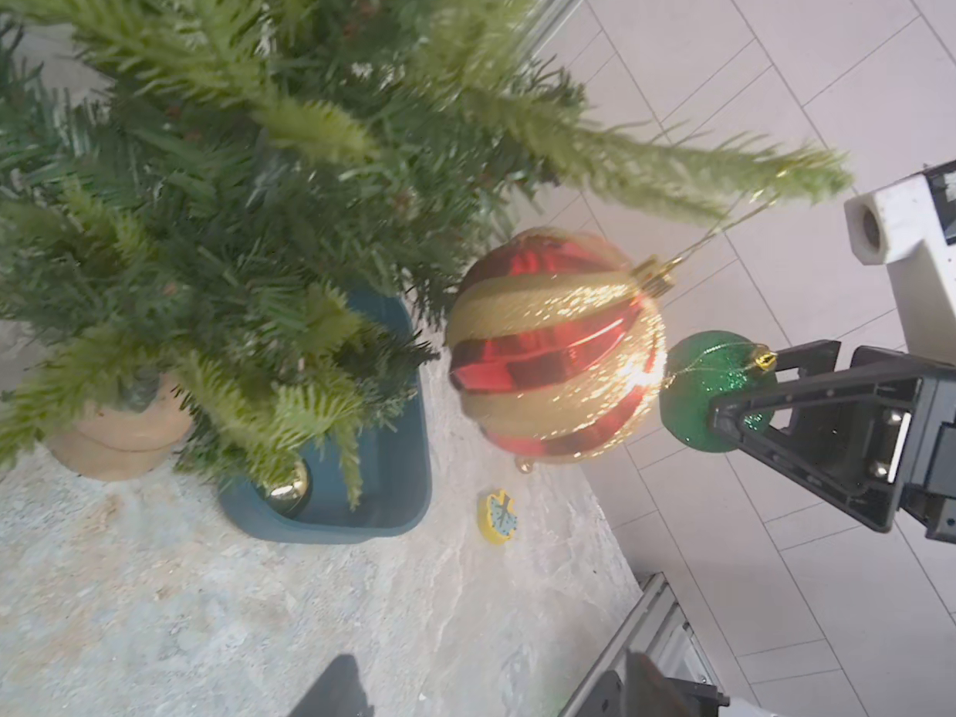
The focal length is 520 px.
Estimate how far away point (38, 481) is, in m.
0.313
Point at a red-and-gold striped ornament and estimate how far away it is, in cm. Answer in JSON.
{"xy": [554, 338], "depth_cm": 15.2}
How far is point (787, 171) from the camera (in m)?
0.131
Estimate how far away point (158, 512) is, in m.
0.350
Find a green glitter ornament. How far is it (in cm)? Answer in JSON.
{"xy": [714, 363], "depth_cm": 25.5}
